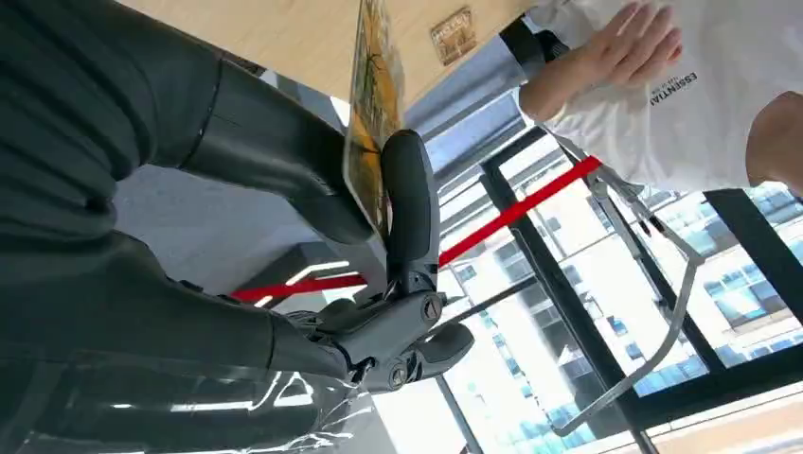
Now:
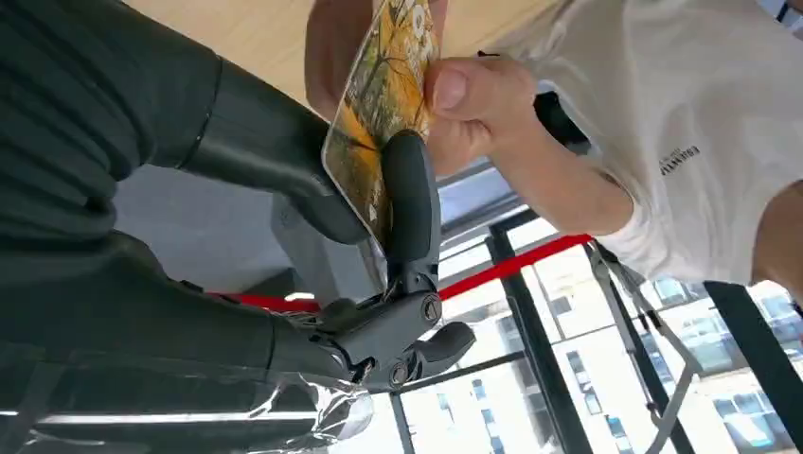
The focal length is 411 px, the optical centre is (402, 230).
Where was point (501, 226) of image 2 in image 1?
[495, 161]
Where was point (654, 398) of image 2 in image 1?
[664, 295]
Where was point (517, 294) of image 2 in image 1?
[521, 227]
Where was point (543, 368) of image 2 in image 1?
[554, 287]
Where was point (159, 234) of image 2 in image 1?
[169, 234]
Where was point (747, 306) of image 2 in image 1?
[736, 195]
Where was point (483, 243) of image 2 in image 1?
[478, 182]
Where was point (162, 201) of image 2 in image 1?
[168, 203]
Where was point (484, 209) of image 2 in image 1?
[473, 147]
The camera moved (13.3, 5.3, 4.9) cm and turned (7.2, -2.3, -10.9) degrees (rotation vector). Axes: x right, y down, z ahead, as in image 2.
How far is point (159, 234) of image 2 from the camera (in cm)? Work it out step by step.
Match in image 1: (169, 234)
Lens distortion: small
With the camera's turn undone = (169, 234) rotated by (-7.2, 2.3, 10.9) degrees = (188, 243)
Parallax in x = 188 − 159 = 29 px
Pixels from centre = 188 − 402 = -214 px
Depth = (focal length × move right − pixels from centre × move ahead) ÷ parallax = (411 × 13.3 − (-214) × 4.9) ÷ 29 = (5466.3 − (-1048.6)) ÷ 29 = 6514.9 ÷ 29 = 224.7 cm
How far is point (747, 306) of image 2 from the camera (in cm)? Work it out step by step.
Match in image 1: (736, 195)
Lens distortion: small
With the camera's turn undone = (736, 195) rotated by (-7.2, 2.3, 10.9) degrees = (762, 314)
Parallax in x = 762 − 747 = 15 px
Pixels from centre = 762 − 402 = 360 px
Depth = (focal length × move right − pixels from centre × move ahead) ÷ parallax = (411 × 13.3 − 360 × 4.9) ÷ 15 = (5466.3 − 1764) ÷ 15 = 3702.3 ÷ 15 = 246.8 cm
